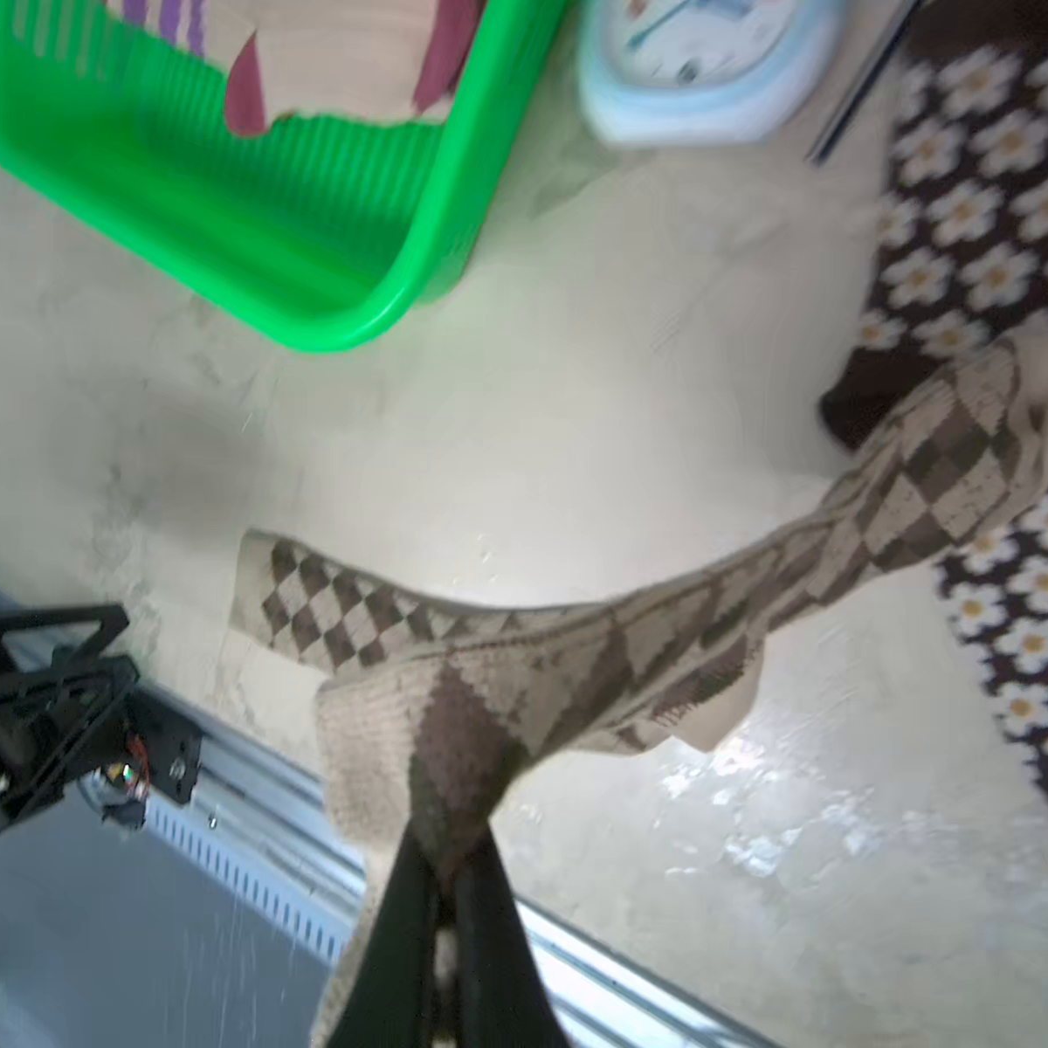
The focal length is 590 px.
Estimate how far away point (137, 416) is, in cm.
48.9
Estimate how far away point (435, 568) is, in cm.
36.6
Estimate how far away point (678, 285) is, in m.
0.285
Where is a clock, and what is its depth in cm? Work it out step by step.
Position in the image: (691, 71)
Edges: (578, 72), (824, 72)
Span in pixels = 824 - 578 = 246 px
Physical span ≈ 9.8 cm
Distance from the camera = focal length × physical span / span in pixels = 590 × 9.8 / 246 = 23.5 cm
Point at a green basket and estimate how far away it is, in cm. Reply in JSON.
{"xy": [318, 224], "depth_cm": 37.6}
